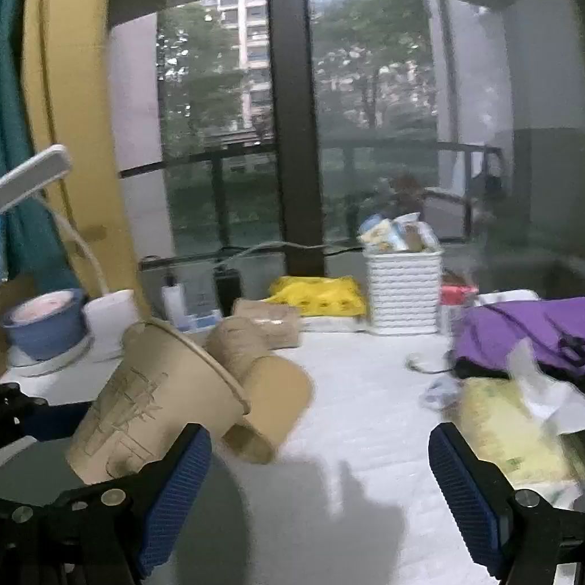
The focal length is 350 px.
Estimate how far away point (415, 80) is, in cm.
49.9
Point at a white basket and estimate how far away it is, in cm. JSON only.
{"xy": [404, 282], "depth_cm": 44.1}
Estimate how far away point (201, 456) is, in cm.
10.6
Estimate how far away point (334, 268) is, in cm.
61.5
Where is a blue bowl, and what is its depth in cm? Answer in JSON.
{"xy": [45, 326], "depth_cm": 40.8}
